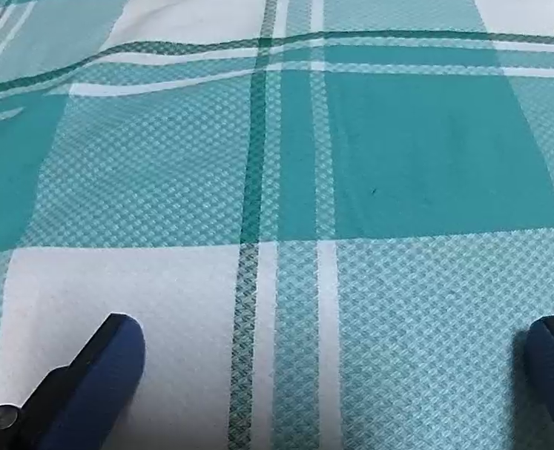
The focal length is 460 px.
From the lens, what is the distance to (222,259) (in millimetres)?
129

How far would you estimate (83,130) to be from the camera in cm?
16.2

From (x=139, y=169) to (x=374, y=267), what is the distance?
83 mm

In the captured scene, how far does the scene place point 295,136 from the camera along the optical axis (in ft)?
0.491

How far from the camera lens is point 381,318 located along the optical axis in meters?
0.115

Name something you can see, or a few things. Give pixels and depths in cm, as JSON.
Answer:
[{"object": "teal plaid tablecloth", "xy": [336, 145], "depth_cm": 14.6}]

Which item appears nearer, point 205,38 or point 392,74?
point 392,74

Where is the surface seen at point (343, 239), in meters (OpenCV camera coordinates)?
(0.019, 0.004, 0.128)

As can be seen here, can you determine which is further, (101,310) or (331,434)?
(101,310)

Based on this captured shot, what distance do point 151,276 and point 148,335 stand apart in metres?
0.018

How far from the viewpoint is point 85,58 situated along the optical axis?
18.8 centimetres

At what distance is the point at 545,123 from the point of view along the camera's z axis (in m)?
0.143

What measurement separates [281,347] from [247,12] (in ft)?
0.493

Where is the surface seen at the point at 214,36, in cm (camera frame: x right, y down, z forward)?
(-2.8, -8.1, 18.5)

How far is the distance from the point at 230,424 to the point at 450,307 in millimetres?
64

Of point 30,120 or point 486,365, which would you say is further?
point 30,120

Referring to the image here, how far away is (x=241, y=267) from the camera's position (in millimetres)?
127

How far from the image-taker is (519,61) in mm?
161
